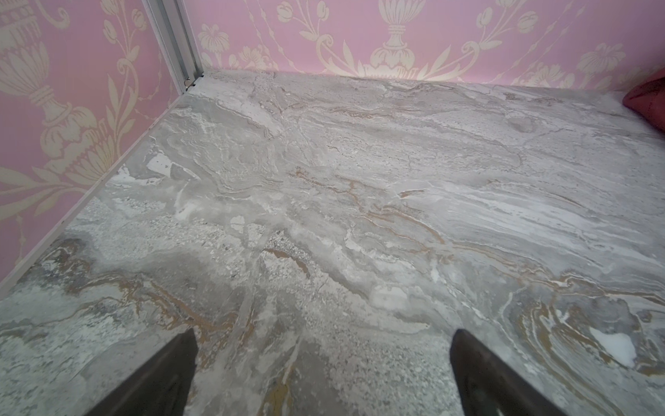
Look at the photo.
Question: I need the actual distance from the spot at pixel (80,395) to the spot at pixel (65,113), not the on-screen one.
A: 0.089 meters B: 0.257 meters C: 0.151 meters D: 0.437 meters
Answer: B

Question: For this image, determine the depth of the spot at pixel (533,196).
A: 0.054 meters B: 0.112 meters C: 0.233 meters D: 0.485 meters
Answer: C

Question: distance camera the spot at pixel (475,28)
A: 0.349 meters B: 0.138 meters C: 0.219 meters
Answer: A

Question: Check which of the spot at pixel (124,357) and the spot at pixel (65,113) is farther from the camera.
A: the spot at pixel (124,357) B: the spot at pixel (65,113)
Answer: B

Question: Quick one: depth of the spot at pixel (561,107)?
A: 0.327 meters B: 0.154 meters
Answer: A

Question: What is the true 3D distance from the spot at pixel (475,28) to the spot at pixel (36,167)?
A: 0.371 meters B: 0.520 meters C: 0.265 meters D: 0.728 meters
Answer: B

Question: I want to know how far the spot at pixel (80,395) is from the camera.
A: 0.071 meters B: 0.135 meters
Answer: B

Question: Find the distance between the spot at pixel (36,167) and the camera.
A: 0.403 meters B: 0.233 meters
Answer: B

